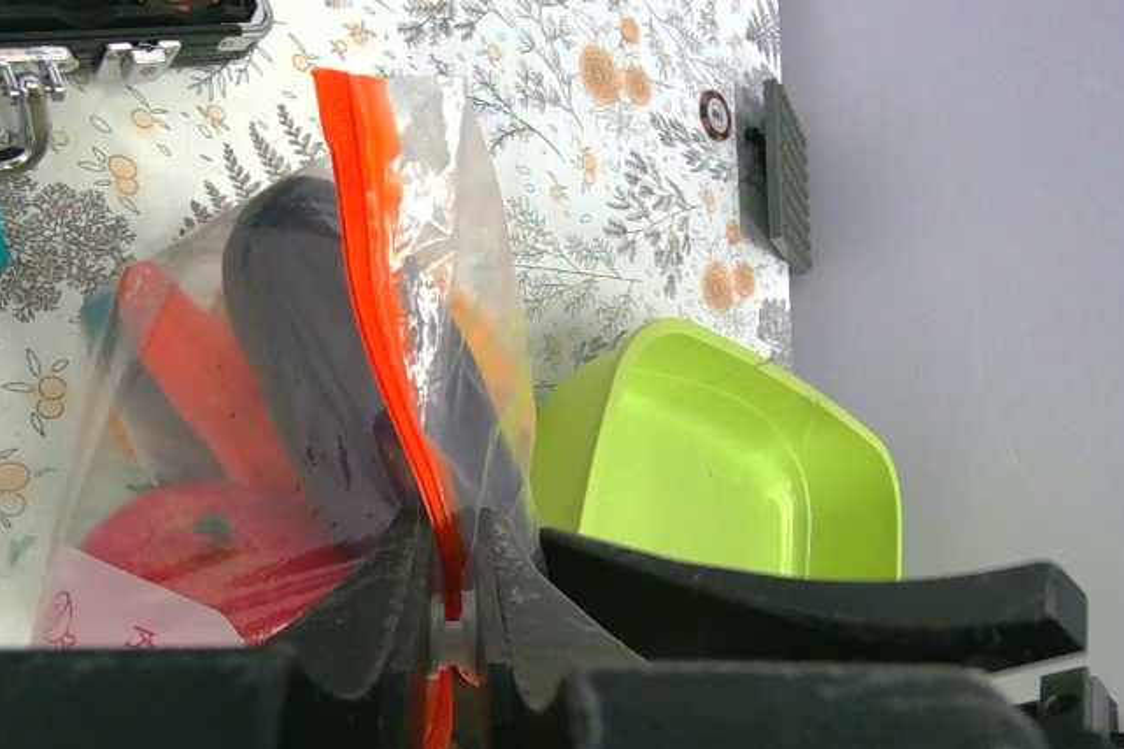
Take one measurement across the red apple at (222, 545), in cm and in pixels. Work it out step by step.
Real size ~ 2.8 cm
Endpoints: (193, 598), (255, 488)
Size in pixels = sqrt((255 - 193)**2 + (598 - 488)**2) = 126 px
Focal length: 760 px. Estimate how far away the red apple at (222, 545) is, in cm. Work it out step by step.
Depth = focal length * real size / size in pixels = 760 * 2.8 / 126 = 16.9 cm
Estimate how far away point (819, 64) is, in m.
0.68
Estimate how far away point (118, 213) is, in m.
0.31
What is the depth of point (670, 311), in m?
0.54
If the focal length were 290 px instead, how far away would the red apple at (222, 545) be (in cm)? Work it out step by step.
Depth = focal length * real size / size in pixels = 290 * 2.8 / 126 = 6.4 cm
